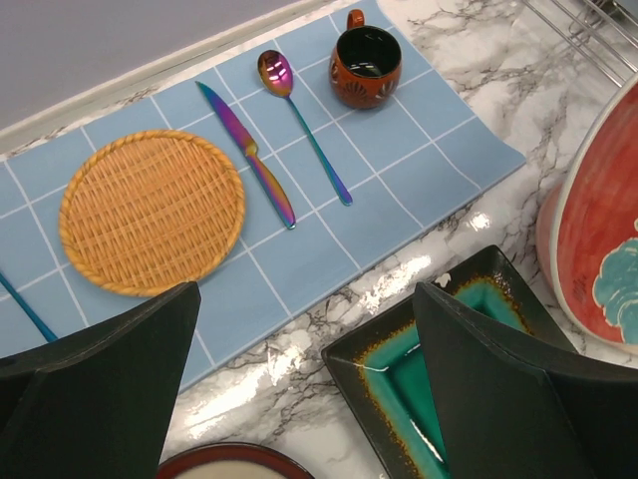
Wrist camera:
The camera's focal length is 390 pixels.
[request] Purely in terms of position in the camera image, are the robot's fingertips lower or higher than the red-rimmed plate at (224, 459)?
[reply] higher
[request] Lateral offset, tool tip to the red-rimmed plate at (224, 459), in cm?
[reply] left: 7 centimetres
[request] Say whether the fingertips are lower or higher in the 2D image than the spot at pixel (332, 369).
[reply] higher
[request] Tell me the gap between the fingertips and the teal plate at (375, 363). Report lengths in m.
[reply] 0.23 metres
